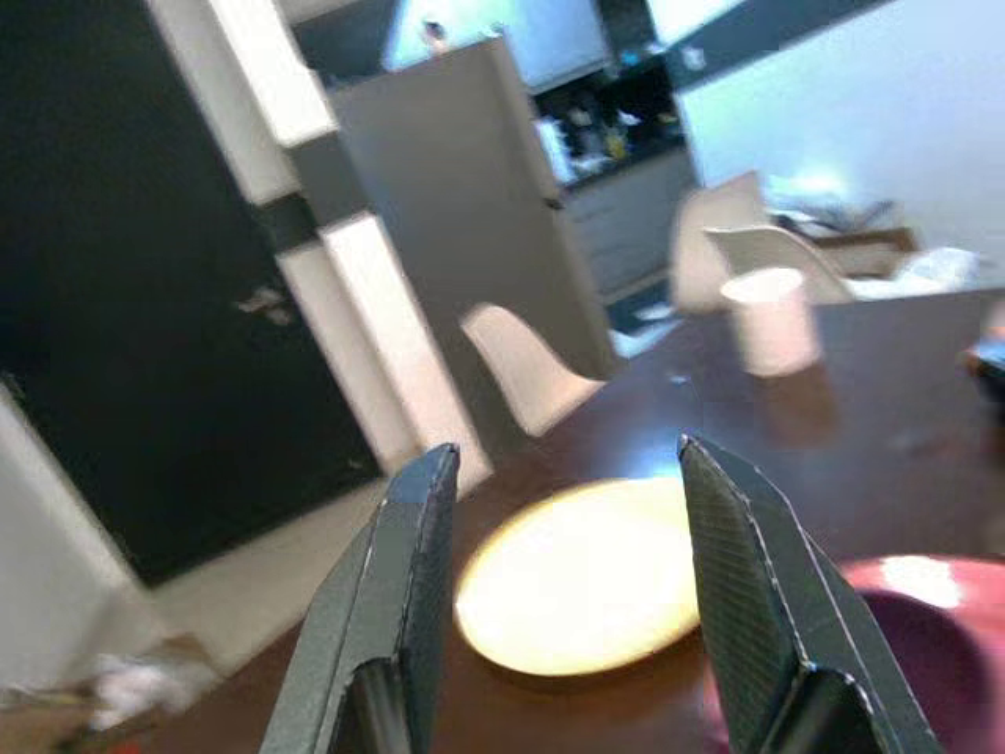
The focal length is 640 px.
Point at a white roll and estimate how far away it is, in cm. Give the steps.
Location: (773, 314)
Edge pixels: (757, 270), (789, 372)
Apparent size = √((789 - 757)² + (372 - 270)²) = 107 px
True size ≈ 11.5 cm
Distance from the camera = focal length × true size / apparent size = 640 × 11.5 / 107 = 68.8 cm
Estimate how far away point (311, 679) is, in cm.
6.5
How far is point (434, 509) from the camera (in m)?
0.089
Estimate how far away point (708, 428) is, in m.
0.631
